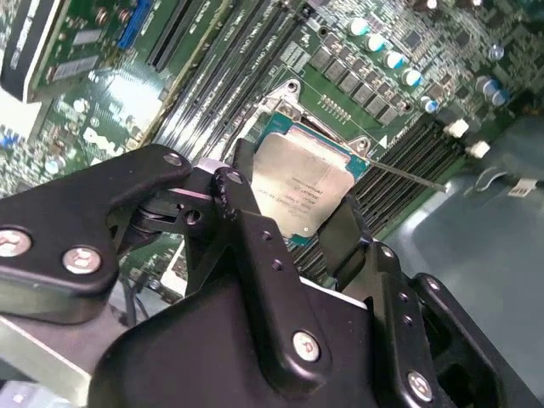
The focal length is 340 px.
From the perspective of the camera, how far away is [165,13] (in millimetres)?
174

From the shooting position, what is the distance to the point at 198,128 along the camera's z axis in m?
0.203

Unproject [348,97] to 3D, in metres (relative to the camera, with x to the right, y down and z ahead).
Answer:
(0.045, -0.061, 0.196)

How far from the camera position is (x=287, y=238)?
156 millimetres

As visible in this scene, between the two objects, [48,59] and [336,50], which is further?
[336,50]

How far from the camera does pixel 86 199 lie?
0.073 meters

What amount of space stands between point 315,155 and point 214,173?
4.5cm

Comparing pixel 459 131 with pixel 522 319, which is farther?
pixel 459 131

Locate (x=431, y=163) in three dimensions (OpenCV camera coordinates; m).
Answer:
(0.102, -0.025, 0.213)

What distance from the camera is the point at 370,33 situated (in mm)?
178

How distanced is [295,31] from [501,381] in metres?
0.172

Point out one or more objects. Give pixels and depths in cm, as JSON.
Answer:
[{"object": "cpu", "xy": [308, 183], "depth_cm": 14.1}]

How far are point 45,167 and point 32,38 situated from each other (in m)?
0.123

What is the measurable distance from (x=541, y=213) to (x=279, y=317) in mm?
166

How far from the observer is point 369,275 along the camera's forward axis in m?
0.107

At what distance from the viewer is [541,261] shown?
0.152m

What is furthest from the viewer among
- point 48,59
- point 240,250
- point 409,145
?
point 409,145

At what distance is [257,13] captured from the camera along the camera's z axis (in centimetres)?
17.3
